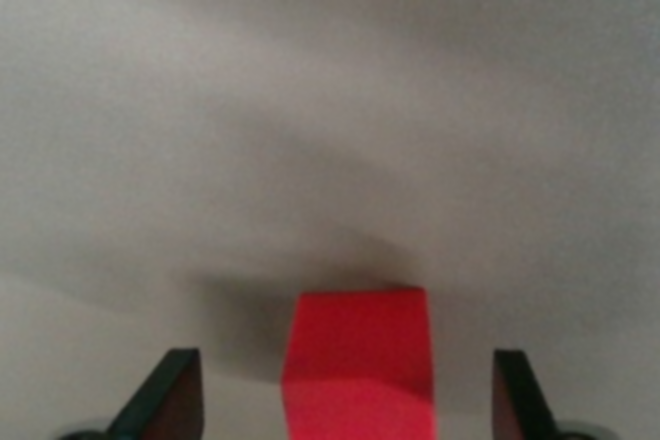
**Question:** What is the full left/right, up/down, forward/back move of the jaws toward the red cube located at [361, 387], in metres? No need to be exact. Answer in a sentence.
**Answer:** The move that takes the tool tip to the red cube located at [361, 387], in its own frame, is 0.00 m to the right, 0.01 m up and 0.02 m back.

